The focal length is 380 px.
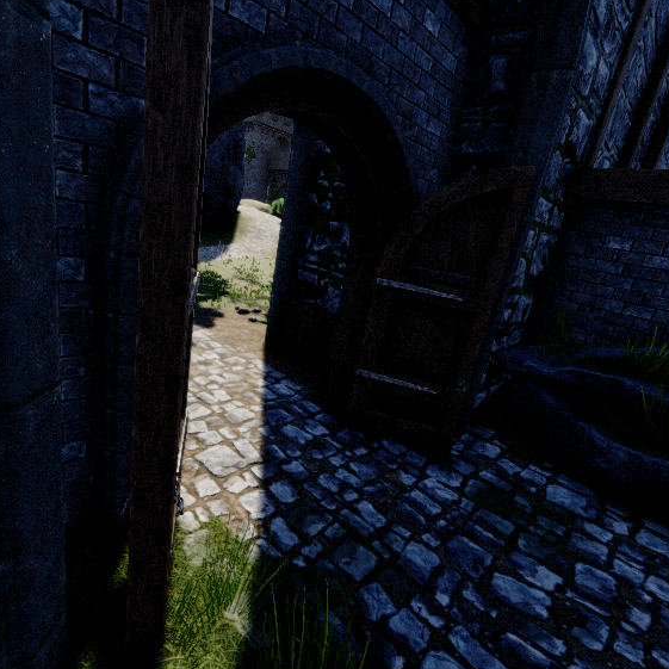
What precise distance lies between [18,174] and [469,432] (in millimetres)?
5672

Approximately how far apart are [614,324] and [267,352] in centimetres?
591

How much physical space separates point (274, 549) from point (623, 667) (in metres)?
2.51

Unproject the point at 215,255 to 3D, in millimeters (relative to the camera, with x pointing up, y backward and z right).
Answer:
(4081, -19670, -6270)

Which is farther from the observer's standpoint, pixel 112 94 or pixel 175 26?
pixel 112 94

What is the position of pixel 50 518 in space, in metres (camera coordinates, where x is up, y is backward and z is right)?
(-0.85, -1.70, -1.32)

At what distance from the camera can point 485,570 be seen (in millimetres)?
3386

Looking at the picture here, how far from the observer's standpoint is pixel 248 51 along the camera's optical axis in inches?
102

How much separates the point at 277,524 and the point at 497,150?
4.95 m

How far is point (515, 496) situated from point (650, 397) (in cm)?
221

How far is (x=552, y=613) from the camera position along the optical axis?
3020 millimetres

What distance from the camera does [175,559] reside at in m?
2.87

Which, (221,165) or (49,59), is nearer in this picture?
(49,59)

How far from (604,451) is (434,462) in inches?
76.6

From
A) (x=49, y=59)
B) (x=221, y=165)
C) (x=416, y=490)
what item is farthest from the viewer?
(x=221, y=165)

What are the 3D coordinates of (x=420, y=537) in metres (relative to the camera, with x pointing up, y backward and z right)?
(-1.91, -3.61, 0.80)

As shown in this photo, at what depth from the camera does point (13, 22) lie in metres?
1.11

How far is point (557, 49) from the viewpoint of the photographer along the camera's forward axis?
4.07m

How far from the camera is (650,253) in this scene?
19.3ft

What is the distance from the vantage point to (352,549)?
3.32 m

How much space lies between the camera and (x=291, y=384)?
6303mm

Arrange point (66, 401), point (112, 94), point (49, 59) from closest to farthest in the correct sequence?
point (49, 59) < point (112, 94) < point (66, 401)

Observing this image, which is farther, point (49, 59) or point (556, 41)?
point (556, 41)
